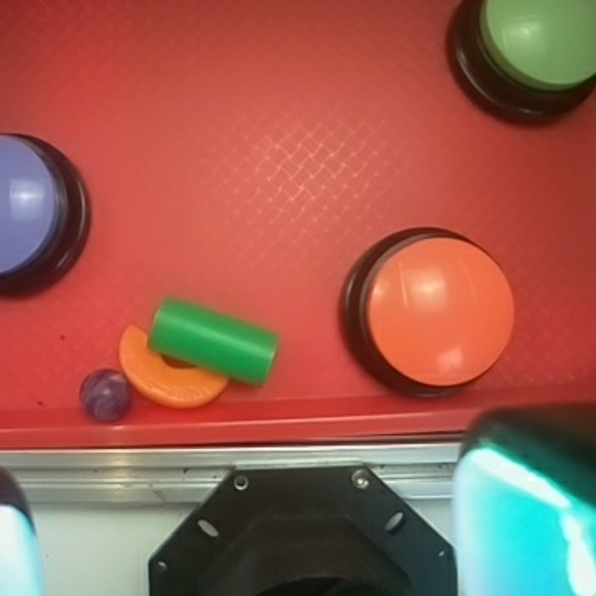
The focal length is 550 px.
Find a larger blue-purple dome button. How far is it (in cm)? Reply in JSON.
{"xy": [0, 209], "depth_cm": 27.9}
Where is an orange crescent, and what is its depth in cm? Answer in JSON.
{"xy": [171, 376], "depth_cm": 29.7}
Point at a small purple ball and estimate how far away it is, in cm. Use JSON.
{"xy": [104, 393], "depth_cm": 29.1}
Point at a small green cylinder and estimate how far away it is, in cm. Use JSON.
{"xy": [214, 341], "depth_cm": 28.7}
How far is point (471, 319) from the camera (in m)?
0.276
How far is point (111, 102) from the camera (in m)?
0.318
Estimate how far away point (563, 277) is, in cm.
31.3
